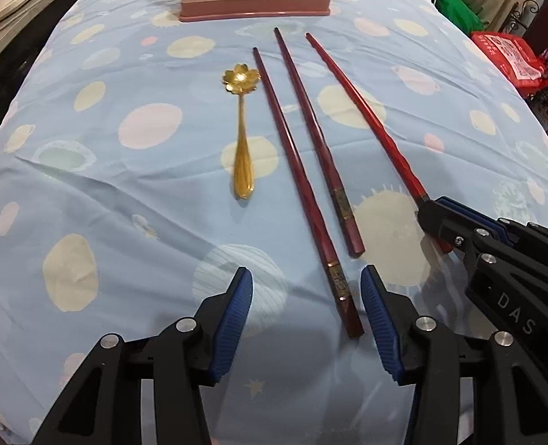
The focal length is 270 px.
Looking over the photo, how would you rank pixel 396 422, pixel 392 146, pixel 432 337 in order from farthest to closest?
pixel 392 146
pixel 396 422
pixel 432 337

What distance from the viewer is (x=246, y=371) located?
116mm

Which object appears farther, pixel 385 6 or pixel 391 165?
pixel 385 6

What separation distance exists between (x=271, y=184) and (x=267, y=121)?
51 mm

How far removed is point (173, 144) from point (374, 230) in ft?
0.445

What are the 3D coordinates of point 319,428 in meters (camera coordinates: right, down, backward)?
(0.018, 0.100, -0.104)

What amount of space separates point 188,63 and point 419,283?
0.799ft

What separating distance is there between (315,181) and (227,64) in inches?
5.34

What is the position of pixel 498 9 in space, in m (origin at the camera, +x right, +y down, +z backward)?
(1.016, -0.980, -0.634)

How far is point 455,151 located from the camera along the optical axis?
0.589 feet

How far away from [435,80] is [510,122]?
0.367ft

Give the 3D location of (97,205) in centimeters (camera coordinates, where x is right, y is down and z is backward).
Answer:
(-11.0, -0.8, -14.4)

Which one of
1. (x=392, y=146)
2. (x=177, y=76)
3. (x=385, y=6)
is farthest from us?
(x=385, y=6)

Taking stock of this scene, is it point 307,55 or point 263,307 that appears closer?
point 263,307

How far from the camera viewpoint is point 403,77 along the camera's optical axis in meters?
0.214

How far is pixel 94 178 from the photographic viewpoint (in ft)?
0.496

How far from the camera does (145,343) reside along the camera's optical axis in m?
0.079

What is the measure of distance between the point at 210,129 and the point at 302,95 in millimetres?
72

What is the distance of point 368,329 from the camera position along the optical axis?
0.412 ft

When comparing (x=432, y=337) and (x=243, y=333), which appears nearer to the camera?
(x=432, y=337)

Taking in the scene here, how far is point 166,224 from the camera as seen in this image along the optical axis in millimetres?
143

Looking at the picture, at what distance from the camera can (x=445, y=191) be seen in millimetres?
163

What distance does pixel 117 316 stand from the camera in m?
0.121
